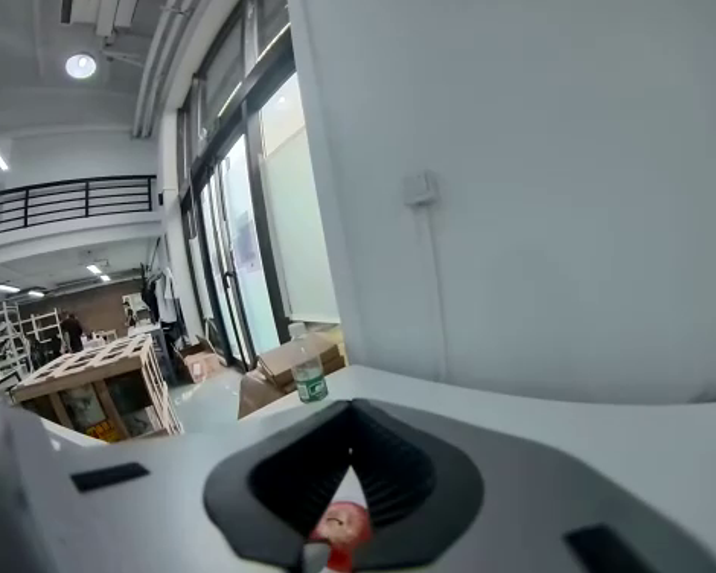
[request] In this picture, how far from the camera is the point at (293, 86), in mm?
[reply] 1238 millimeters.
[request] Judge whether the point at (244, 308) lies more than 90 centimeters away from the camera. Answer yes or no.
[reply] Yes.
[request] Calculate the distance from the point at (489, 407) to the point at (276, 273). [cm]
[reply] 152.0 centimeters.
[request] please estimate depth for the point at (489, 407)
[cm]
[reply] 40.5 centimeters.
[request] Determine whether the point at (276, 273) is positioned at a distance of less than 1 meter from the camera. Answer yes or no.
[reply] No.
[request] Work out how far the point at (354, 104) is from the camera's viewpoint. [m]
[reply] 0.631 meters.
